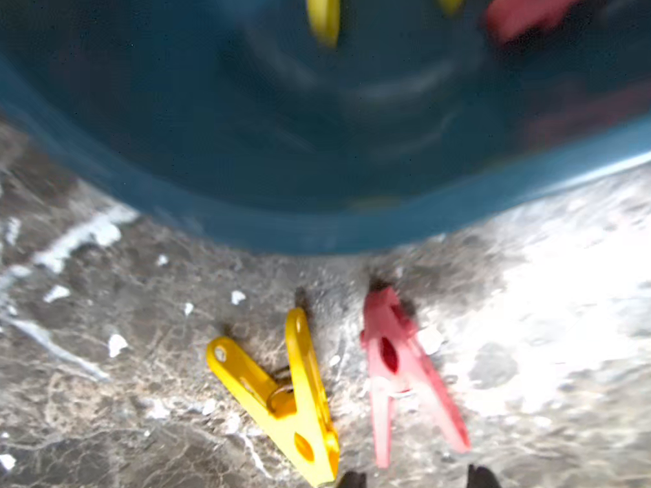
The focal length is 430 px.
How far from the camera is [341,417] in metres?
0.15

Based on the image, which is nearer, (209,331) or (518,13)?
(518,13)

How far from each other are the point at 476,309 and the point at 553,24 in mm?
75

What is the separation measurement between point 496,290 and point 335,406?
6.5cm

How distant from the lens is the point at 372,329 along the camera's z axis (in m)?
0.12

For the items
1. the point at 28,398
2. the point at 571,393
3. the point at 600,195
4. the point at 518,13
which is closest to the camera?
the point at 518,13

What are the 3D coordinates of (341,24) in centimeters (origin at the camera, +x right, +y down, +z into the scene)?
(0.4, -4.8, 10.3)

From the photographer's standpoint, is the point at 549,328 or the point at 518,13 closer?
the point at 518,13

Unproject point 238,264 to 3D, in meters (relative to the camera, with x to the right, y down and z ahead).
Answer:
(-0.025, 0.006, 0.139)

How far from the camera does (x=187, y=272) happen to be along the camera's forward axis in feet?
0.47

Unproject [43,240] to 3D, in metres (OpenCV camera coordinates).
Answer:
(-0.082, -0.001, 0.150)

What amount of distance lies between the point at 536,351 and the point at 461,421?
0.03 meters

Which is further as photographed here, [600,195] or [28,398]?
[28,398]

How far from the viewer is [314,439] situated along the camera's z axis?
0.14 meters

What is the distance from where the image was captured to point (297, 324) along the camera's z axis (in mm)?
132

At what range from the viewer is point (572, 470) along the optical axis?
0.450ft

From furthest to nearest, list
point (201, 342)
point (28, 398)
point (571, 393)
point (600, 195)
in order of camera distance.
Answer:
point (28, 398) > point (201, 342) > point (571, 393) > point (600, 195)

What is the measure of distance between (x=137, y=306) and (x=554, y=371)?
13.3 centimetres

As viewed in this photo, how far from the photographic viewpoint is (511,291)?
12.3cm

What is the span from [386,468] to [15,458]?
135mm

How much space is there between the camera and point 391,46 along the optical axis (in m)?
0.10

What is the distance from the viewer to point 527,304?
123mm

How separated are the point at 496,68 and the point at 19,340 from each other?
168mm
